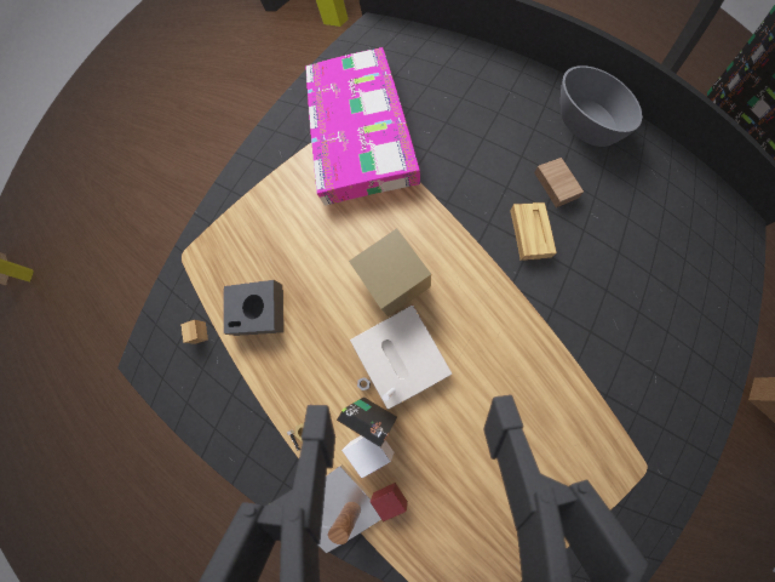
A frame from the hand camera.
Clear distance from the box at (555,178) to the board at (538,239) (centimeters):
2
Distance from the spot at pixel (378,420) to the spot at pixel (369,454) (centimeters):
5
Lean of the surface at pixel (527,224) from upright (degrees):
89
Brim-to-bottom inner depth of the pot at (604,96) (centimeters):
5
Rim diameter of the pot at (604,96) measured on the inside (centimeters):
12
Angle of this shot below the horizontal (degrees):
77
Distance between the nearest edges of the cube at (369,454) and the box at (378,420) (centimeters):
1
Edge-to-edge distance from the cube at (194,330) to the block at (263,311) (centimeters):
4
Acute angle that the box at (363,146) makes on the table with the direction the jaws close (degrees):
82
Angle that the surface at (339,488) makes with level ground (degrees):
0
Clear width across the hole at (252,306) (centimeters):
3
